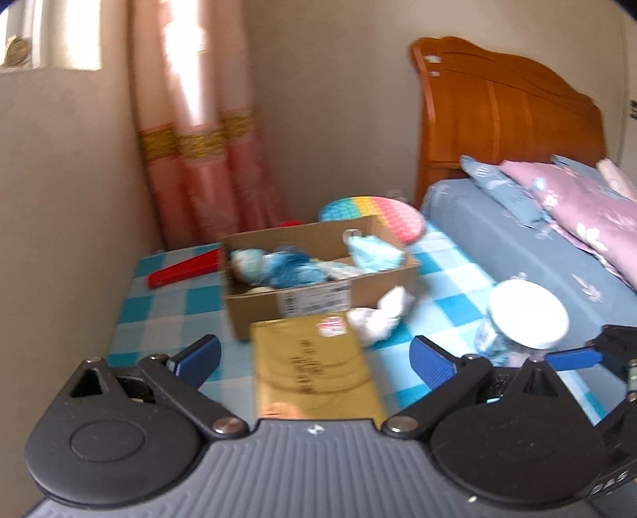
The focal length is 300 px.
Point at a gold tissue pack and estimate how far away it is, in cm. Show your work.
Position in the image: (314, 367)
Endpoints: (254, 376), (368, 369)
Apparent span = √((368 − 254)² + (376 − 369)²) = 114 px
Real span ≈ 9.1 cm
Distance from the camera = focal length × real span ÷ apparent span = 300 × 9.1 ÷ 114 = 23.9 cm
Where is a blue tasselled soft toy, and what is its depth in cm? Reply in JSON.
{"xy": [278, 266], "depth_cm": 37.2}
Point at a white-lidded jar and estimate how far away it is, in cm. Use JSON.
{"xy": [525, 315], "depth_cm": 24.6}
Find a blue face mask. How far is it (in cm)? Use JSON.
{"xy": [374, 251], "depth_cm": 37.6}
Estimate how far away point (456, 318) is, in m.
0.345
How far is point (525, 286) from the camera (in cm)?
28.2
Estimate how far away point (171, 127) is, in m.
0.491
